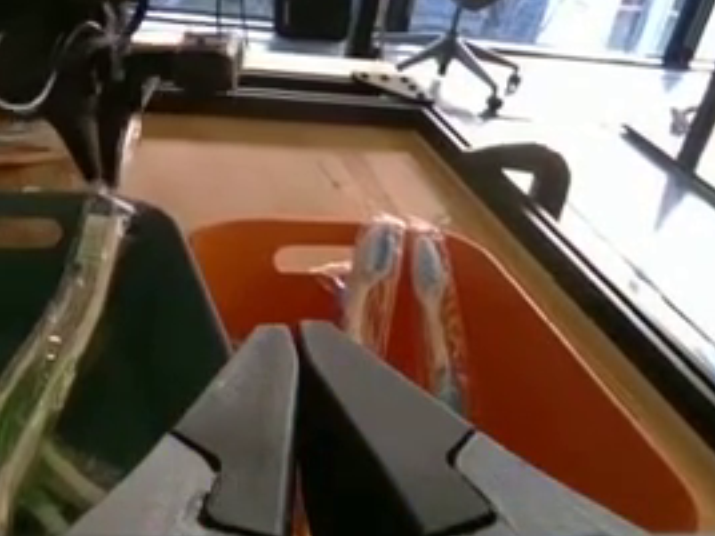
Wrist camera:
[INFO] farther-by the point at (489, 6) vs the point at (630, 420) (inches): 128
[INFO] the point at (460, 172) distance from lens (inches): 28
[INFO] the point at (468, 60)/the point at (124, 348) farther from lens: point at (468, 60)
[INFO] dist the point at (489, 6) to the point at (630, 420) (inches): 136
[INFO] farther one between the point at (606, 161) and the point at (396, 380): point at (606, 161)
[INFO] range the point at (468, 60) to the point at (460, 172) (inches): 123
[INFO] the point at (124, 348) / the point at (396, 380) distance (inches): 12
